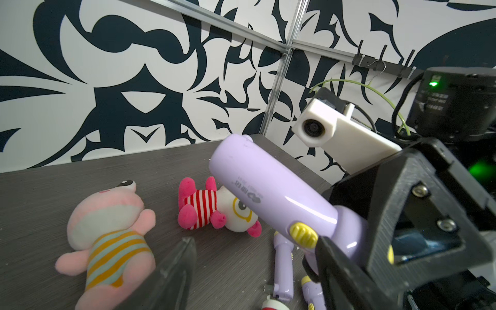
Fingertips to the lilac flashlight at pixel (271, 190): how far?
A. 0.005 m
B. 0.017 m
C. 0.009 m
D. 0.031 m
D. 0.031 m
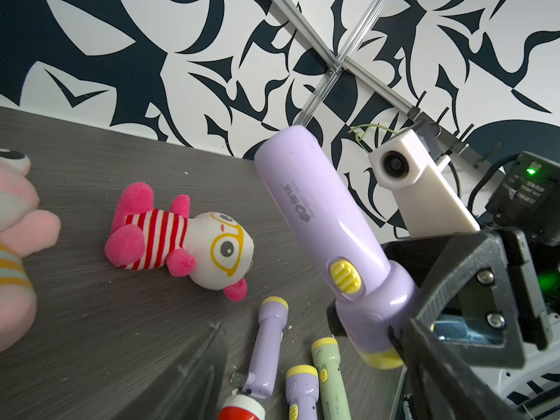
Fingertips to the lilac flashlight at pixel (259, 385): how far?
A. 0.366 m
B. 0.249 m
B. 0.249 m
